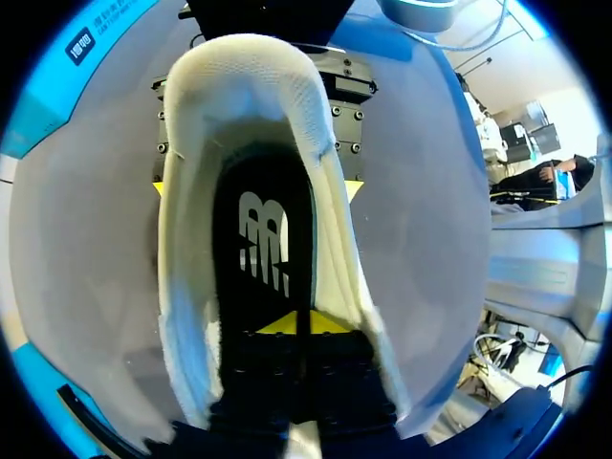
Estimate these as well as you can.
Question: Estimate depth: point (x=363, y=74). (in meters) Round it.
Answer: 0.08 meters

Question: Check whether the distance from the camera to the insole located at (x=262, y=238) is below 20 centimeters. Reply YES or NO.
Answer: YES

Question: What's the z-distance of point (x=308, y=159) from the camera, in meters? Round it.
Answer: 0.07 meters

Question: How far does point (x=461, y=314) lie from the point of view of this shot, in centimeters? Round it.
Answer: 20 centimeters

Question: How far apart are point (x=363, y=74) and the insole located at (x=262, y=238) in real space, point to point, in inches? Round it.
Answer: 4 inches

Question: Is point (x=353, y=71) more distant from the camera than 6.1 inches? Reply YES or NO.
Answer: NO

